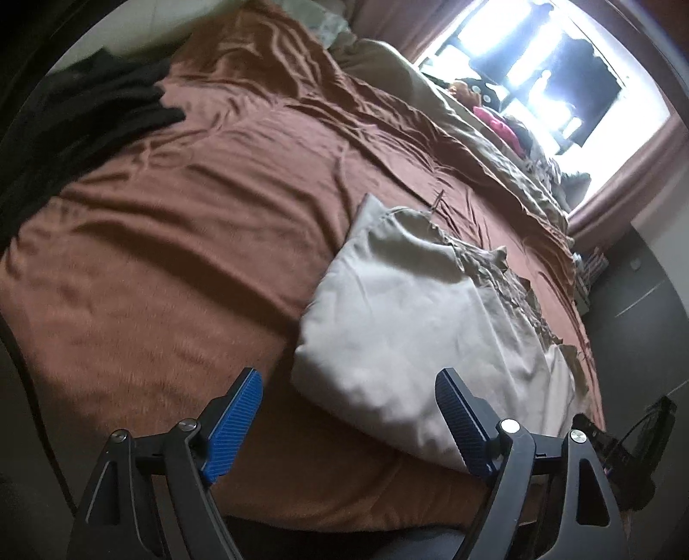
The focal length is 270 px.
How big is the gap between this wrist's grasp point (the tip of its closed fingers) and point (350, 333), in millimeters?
42

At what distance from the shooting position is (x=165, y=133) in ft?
0.744

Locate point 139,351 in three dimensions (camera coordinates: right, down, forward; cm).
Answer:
(-12.7, 3.2, 12.5)

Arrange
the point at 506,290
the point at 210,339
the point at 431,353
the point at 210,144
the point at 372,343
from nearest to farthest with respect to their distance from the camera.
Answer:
the point at 210,339 < the point at 372,343 < the point at 431,353 < the point at 210,144 < the point at 506,290

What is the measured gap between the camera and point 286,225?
0.798ft

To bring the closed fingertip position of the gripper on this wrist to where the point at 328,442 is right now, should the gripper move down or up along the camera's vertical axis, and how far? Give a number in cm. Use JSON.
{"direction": "down", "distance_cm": 6.0}

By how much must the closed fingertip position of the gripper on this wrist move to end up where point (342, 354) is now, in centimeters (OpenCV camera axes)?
(-0.2, -0.2, 2.5)

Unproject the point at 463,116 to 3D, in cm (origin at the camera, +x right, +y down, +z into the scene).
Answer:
(70.1, -108.4, 119.0)

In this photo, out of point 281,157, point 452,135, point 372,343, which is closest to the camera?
point 372,343

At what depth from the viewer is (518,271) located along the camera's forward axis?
1.809ft

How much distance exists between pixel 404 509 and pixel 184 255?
25.3 cm

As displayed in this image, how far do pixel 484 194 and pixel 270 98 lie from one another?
688 mm

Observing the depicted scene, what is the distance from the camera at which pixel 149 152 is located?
0.669 feet

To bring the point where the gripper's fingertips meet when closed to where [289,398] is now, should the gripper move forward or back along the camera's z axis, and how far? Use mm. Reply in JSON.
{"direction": "forward", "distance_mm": 32}

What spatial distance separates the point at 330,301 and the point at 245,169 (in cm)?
20.1

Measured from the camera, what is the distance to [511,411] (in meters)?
0.222

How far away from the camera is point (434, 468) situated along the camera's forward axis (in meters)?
0.179

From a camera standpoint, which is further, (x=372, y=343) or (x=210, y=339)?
(x=372, y=343)

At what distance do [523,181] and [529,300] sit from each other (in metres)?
0.860

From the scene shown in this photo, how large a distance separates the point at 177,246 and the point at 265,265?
0.245 feet

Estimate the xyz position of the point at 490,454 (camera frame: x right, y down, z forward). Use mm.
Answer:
(44, 47, 62)

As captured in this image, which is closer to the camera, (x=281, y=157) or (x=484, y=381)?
(x=484, y=381)

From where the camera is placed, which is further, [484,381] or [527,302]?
[527,302]

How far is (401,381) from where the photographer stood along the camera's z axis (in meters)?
0.178

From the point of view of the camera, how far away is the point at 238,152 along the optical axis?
27.2cm

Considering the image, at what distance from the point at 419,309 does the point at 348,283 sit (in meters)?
0.101

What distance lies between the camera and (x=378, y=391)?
161mm
